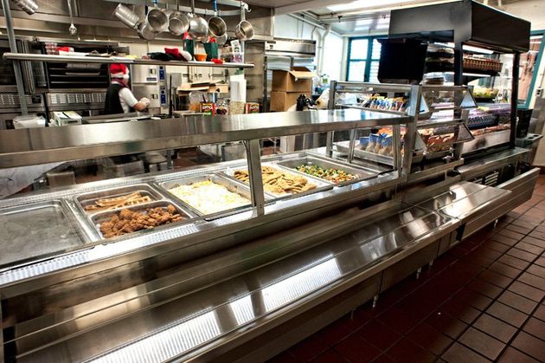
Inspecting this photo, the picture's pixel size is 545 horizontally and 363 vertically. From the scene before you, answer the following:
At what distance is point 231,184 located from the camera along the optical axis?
7.07ft

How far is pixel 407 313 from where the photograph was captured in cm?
236

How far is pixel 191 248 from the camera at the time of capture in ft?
5.11

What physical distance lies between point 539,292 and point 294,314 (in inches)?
91.2

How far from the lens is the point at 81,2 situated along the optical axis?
4109 millimetres

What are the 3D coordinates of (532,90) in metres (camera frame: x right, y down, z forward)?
(4.66, -1.63, 6.05)

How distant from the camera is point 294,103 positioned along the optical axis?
6.38 m

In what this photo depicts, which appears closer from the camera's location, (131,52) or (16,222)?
(16,222)

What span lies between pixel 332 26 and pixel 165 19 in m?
7.69

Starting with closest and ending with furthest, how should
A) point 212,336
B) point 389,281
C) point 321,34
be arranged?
1. point 212,336
2. point 389,281
3. point 321,34

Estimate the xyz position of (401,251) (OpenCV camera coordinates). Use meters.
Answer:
(0.77, 0.42, 2.02)

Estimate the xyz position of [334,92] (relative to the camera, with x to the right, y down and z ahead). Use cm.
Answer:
(52, -75, 285)

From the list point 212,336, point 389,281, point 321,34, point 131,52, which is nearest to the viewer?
point 212,336

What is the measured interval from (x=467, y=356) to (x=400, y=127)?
1490mm

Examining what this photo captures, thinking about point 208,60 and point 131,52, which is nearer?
point 208,60

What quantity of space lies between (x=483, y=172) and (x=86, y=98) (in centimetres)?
481

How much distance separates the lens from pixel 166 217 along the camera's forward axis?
165 centimetres

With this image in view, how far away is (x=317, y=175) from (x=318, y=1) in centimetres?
350

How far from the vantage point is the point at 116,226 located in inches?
62.0

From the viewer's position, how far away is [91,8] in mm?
4207

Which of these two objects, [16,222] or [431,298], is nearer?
[16,222]

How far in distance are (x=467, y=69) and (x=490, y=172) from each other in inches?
45.3

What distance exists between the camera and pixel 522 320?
7.70ft
